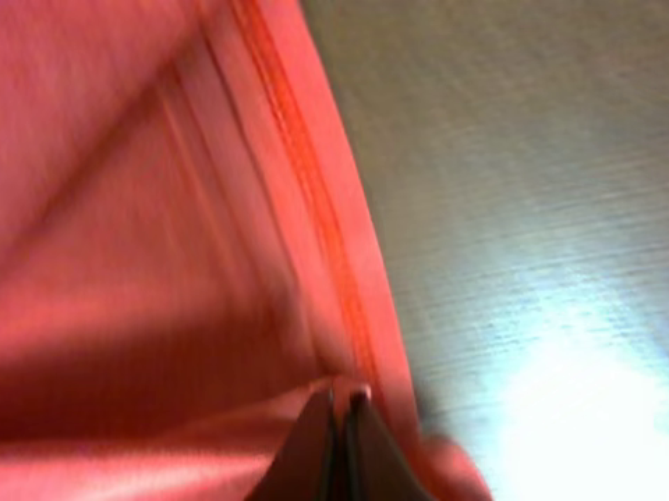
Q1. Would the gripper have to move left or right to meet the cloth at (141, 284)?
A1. left

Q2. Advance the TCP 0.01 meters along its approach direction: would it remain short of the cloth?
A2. yes

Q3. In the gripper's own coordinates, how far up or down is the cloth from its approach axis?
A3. up: 0.014 meters

